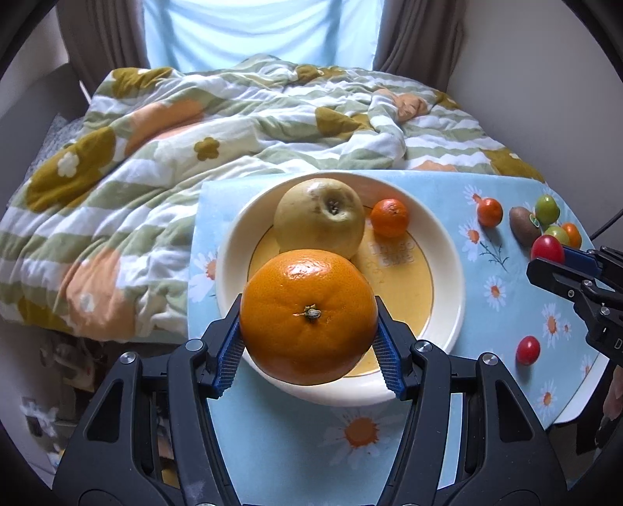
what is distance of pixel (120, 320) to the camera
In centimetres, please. 34.7 centimetres from the camera.
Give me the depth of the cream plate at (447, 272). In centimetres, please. 18.6 centimetres or so.
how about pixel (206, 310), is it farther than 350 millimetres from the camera no
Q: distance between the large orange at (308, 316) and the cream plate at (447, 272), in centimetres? I get 16.4 centimetres.
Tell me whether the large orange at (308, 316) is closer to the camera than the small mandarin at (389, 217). yes
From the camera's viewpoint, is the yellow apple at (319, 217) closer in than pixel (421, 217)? yes
